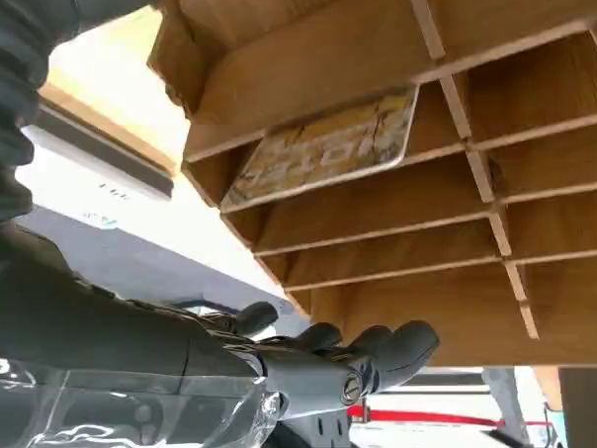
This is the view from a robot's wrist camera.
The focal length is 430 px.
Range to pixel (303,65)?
around 0.147 meters
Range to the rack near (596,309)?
around 0.171 meters
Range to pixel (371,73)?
around 0.125 meters
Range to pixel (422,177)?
around 0.157 meters
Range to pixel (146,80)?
around 0.246 meters
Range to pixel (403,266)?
around 0.171 meters
